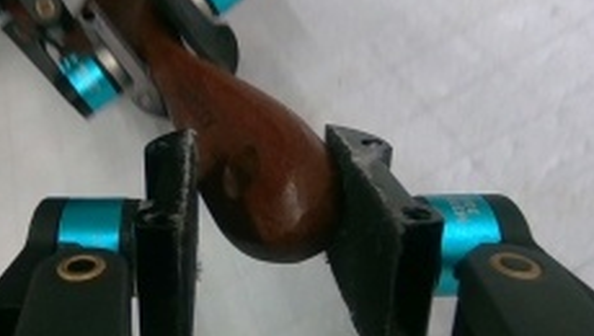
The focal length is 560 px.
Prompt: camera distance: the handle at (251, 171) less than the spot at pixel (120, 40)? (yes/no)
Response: yes

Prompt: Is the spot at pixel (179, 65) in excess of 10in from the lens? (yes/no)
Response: no

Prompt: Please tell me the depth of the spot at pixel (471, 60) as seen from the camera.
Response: approximately 17.8cm

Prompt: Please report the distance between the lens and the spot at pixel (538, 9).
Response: approximately 18.0cm

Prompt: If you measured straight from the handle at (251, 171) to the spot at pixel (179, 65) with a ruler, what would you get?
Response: approximately 5.5cm

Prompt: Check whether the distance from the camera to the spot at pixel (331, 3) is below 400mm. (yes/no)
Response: yes

